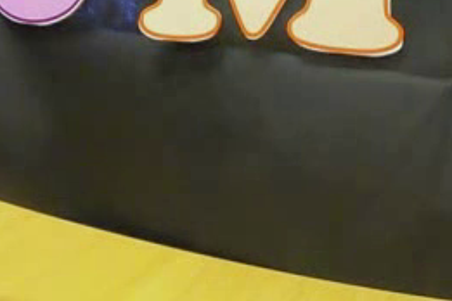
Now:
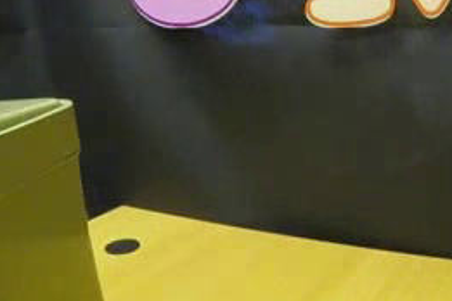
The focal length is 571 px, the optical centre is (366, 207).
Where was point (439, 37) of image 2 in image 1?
[257, 57]
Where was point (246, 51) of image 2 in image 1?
[85, 52]
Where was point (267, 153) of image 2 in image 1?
[91, 153]
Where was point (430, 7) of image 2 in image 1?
[252, 29]
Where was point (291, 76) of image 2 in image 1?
[122, 80]
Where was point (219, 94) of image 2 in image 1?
[55, 90]
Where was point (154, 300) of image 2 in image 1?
out of view
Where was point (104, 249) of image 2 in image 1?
out of view
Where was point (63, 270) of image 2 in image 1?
out of view
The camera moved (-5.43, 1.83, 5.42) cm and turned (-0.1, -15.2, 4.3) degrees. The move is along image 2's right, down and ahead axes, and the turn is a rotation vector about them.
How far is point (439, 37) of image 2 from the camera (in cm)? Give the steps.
In image 1: (257, 57)
Lens distortion: too large to triangulate
Depth ≈ 64.3 cm
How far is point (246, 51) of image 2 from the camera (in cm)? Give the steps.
In image 1: (85, 52)
Lens distortion: too large to triangulate
Depth ≈ 73.9 cm
